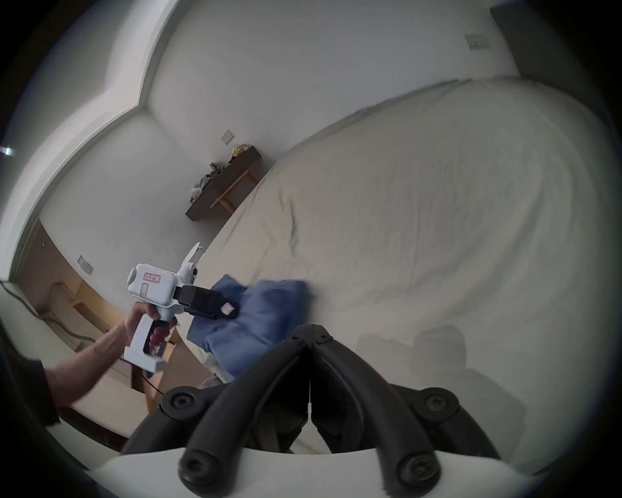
Between pixel (x=218, y=178) and pixel (x=328, y=307), the one more in the foreground is pixel (x=328, y=307).
Measured from the camera, the farther of pixel (x=222, y=109) and pixel (x=347, y=171) is pixel (x=222, y=109).
Pixel (x=447, y=122) appears at a camera distance of 337 mm.
Depth comparison of pixel (x=378, y=114) and pixel (x=242, y=170): the farther is pixel (x=242, y=170).
